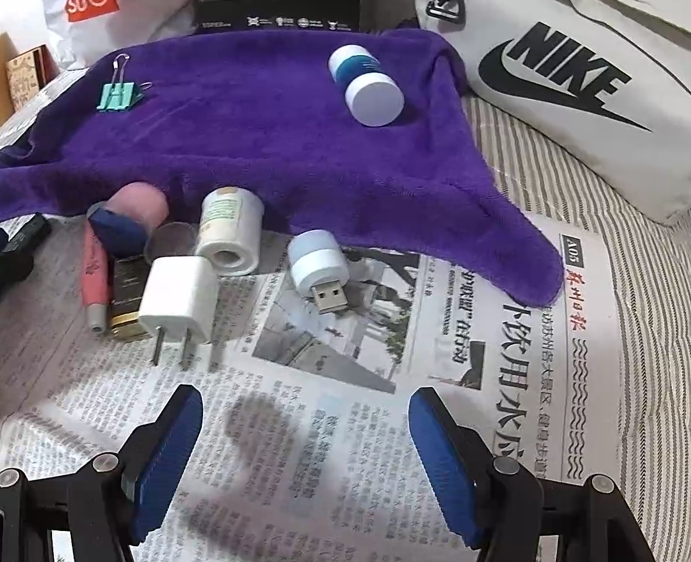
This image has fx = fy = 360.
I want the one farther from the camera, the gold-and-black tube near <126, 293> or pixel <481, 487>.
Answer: gold-and-black tube near <126, 293>
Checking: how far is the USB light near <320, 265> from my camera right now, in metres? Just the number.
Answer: 0.147
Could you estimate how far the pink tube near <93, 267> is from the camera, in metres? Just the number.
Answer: 0.147
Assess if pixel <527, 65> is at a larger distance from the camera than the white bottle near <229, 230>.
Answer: yes
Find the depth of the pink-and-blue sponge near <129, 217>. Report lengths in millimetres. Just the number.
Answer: 143
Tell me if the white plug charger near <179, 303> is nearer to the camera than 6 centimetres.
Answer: no
